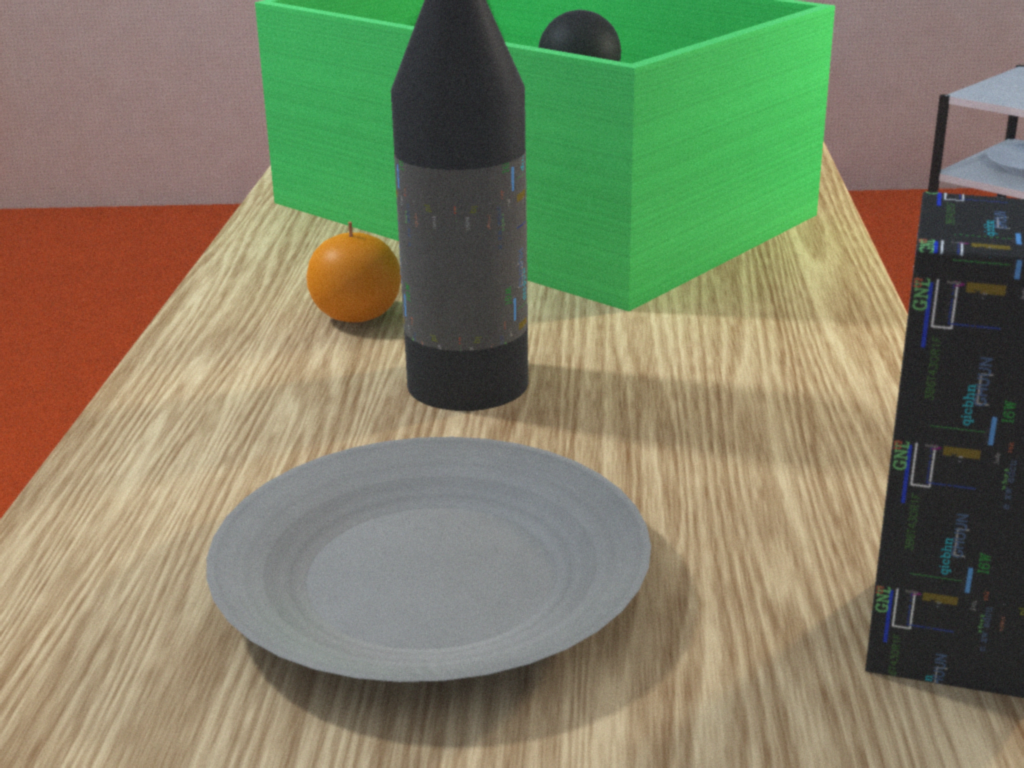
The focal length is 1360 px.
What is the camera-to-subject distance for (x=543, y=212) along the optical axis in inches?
38.24

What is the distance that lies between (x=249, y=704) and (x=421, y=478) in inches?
7.13

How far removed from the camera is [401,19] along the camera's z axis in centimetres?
121.6

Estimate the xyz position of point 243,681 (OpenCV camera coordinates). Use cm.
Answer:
(-11.7, 12.9, 59.2)

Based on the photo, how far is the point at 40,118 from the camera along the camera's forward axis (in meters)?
3.772

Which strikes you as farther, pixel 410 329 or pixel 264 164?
pixel 264 164

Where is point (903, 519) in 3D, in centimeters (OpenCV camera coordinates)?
(15.9, 5.5, 55.3)

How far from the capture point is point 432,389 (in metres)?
0.818

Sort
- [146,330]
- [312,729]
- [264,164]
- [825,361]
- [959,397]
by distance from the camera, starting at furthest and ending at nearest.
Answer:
[264,164], [146,330], [825,361], [312,729], [959,397]

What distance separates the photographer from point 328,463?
722 mm

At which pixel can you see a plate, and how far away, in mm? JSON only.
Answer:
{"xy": [428, 559], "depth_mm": 668}

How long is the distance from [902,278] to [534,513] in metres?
2.784

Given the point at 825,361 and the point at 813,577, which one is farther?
the point at 825,361

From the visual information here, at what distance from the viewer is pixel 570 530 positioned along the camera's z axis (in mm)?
680

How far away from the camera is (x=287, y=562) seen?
66.0 centimetres

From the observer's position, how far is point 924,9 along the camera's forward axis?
3687mm

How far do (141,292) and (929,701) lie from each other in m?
2.951

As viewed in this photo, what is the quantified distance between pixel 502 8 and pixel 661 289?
1.365 ft
